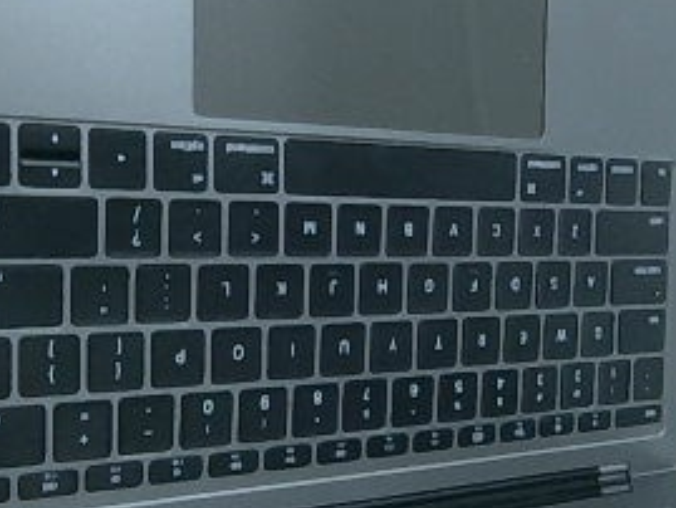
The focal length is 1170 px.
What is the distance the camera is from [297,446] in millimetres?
356

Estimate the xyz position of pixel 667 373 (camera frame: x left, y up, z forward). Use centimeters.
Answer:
(-12.7, -4.6, 45.2)

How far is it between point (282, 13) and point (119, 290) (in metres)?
0.10

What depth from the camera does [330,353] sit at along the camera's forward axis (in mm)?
362

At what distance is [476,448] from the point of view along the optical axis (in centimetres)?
39.8

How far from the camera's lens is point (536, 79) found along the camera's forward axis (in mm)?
406

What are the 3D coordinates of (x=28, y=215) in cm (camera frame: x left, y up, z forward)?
(8.1, 1.0, 30.8)

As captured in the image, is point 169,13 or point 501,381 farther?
point 501,381

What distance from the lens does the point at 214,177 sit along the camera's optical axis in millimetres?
337

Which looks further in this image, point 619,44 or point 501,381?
point 619,44

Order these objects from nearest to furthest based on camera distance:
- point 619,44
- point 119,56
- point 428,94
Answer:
point 119,56 → point 428,94 → point 619,44

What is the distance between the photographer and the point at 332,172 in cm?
36.0

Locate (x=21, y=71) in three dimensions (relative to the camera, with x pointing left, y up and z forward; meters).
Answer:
(0.082, 0.047, 0.306)

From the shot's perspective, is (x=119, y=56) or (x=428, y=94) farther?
(x=428, y=94)

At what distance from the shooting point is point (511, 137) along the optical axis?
0.40 metres

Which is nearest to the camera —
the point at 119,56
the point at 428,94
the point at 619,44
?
the point at 119,56

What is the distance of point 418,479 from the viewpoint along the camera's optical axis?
0.38 metres

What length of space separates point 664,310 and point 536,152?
0.09 metres

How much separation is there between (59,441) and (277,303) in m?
0.08

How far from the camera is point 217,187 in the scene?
0.34 meters

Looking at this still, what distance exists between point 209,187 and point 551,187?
134 mm

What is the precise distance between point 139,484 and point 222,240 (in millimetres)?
73

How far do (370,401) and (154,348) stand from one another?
7.8 centimetres
